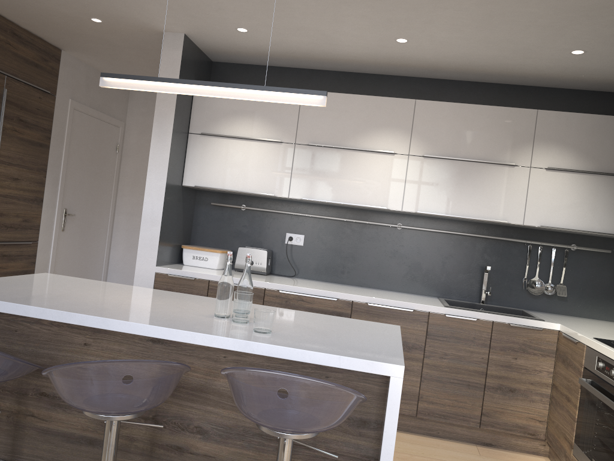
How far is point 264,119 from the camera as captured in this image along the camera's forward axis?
3926 mm

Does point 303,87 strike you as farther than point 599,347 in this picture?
Yes

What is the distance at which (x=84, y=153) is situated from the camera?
5.05 m

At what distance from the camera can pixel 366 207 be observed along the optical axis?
3.83m

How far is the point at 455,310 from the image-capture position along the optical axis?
3422 millimetres

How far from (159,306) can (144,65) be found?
10.4ft

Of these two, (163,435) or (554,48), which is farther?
(554,48)

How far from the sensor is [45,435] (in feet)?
6.92

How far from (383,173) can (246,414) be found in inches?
98.0

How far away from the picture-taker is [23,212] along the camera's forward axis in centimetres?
431

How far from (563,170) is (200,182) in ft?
8.44

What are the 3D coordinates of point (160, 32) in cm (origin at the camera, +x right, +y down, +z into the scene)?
(-104, -141, 378)

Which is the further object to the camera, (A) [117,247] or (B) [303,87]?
(A) [117,247]

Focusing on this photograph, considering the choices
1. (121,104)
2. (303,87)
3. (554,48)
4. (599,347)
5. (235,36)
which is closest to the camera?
(599,347)

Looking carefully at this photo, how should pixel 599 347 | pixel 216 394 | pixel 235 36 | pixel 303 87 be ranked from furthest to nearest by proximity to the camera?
pixel 303 87, pixel 235 36, pixel 599 347, pixel 216 394

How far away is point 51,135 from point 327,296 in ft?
9.25

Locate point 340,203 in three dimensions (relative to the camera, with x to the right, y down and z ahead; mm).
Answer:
(243, -191, 3815)

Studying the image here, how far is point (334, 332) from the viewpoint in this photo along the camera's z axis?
6.98 ft

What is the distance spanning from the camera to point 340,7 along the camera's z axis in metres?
2.99

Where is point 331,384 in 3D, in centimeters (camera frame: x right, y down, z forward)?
(7, 44, 152)

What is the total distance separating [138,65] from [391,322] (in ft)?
10.4

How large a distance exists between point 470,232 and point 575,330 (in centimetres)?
111

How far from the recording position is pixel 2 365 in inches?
70.0
